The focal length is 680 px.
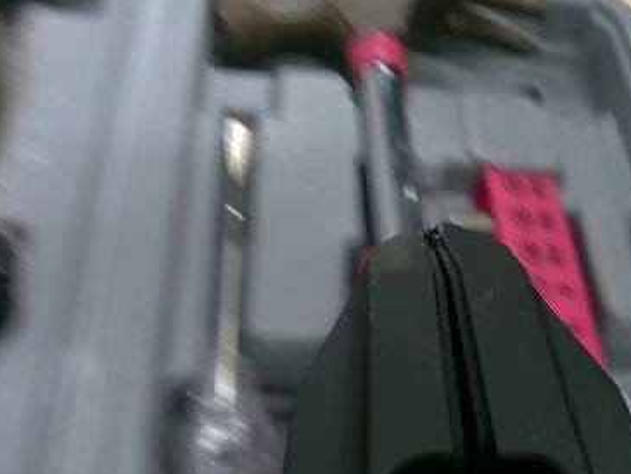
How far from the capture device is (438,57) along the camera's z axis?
161 millimetres

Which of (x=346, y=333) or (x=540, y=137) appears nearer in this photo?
(x=346, y=333)

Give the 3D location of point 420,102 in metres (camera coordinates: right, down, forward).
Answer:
(0.023, -0.029, 0.145)

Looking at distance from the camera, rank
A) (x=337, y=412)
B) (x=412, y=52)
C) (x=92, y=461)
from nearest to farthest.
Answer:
1. (x=337, y=412)
2. (x=92, y=461)
3. (x=412, y=52)

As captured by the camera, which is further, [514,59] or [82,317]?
[514,59]

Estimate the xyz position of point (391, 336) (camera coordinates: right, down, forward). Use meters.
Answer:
(0.008, 0.010, 0.069)

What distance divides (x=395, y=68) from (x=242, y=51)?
35 mm

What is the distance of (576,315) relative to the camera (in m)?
0.12

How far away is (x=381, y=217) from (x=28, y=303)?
0.199 ft

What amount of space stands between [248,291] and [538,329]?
5.9 centimetres

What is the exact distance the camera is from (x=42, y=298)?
0.11m

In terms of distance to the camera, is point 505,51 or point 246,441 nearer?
point 246,441

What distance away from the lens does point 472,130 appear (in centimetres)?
14.2

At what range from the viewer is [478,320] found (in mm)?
70

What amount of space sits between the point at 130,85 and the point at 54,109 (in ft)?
0.05

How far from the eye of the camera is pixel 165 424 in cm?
10.6

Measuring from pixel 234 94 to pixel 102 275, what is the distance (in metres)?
0.04

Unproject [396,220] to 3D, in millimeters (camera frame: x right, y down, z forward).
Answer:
(15, -3, 126)

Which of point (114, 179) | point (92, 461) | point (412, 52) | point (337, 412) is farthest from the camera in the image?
point (412, 52)

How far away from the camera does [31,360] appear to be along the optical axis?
0.11 m

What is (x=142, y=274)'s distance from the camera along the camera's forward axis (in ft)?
0.38

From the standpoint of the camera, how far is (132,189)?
125 mm
